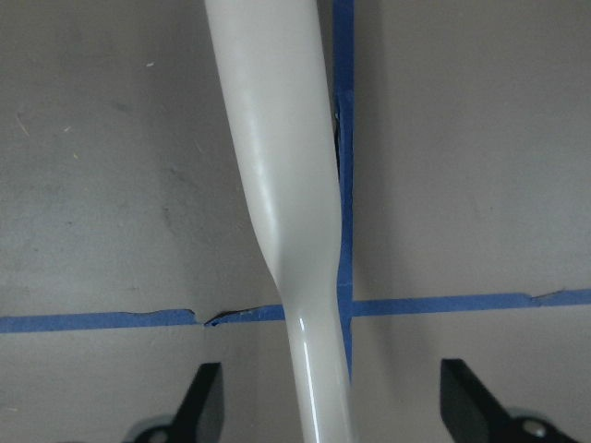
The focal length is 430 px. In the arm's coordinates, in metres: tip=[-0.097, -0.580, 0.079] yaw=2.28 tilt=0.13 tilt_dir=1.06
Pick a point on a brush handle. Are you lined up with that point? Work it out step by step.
Brush handle: pixel (268, 45)
Where the gripper would land: (325, 357)
Offset right in the image ~ -0.018 m
Offset up in the image ~ 0.120 m
Image right, in the arm's axes = (cos(yaw), sin(yaw)) = (cos(2.28), sin(2.28)) = (-0.651, 0.759)
Image up, in the arm's axes = (-sin(yaw), cos(yaw)) = (-0.759, -0.651)
Move = offset right * image right + offset up * image up = -0.018 * (-0.651, 0.759) + 0.120 * (-0.759, -0.651) = (-0.079, -0.092) m
Target = tip + move = (-0.097, -0.580) + (-0.079, -0.092) = (-0.176, -0.672) m
Length of the move = sqrt((-0.079)**2 + (-0.092)**2) = 0.121 m
Lined up (within 0.02 m)? 0.121 >= 0.02, so no
